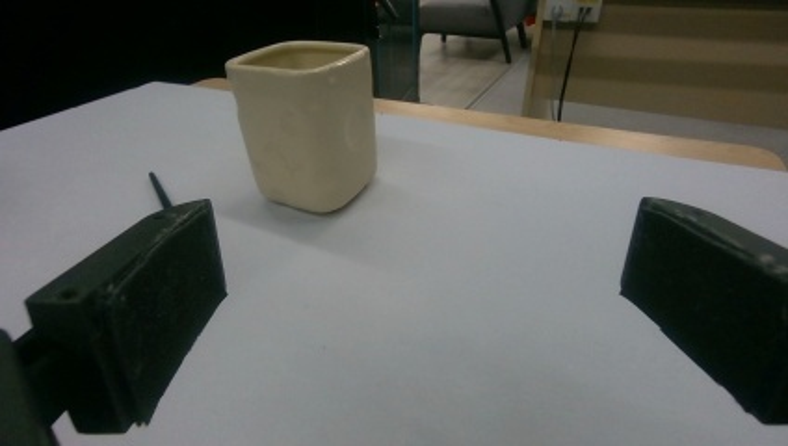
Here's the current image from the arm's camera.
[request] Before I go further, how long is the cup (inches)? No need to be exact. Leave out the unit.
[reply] 5
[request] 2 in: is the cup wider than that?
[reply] yes
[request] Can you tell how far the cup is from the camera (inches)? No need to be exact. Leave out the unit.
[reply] 10
